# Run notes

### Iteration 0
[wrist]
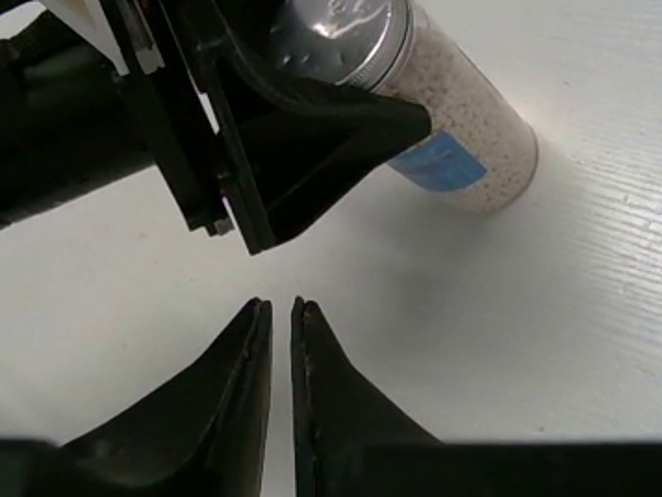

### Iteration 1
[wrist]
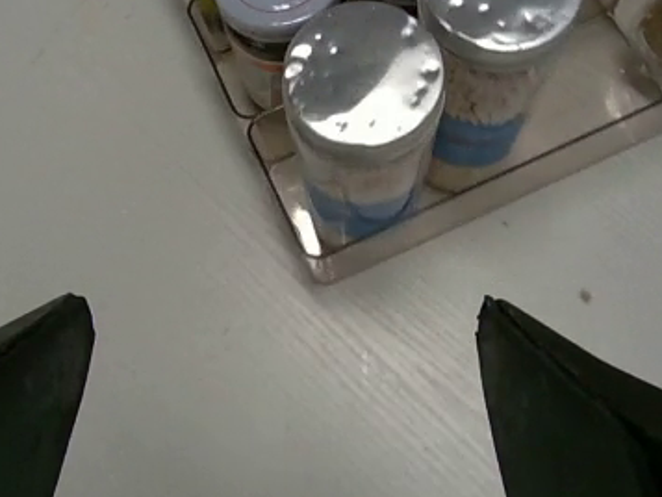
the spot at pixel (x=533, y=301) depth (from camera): 380 millimetres
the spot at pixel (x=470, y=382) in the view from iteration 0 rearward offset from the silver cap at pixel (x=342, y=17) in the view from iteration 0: 101 millimetres
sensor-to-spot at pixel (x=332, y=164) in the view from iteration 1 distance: 265 millimetres
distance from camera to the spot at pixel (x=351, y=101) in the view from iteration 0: 248 millimetres
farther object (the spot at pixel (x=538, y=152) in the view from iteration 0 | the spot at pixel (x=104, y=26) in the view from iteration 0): the spot at pixel (x=538, y=152) in the view from iteration 0
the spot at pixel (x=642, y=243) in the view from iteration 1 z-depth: 385 millimetres
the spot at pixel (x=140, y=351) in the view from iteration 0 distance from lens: 496 millimetres
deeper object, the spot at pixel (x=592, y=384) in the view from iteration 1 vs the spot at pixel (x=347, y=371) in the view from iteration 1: the spot at pixel (x=347, y=371) in the view from iteration 1
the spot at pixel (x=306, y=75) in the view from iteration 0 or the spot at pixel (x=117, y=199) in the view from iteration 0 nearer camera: the spot at pixel (x=306, y=75) in the view from iteration 0
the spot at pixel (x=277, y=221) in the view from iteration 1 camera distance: 399 millimetres
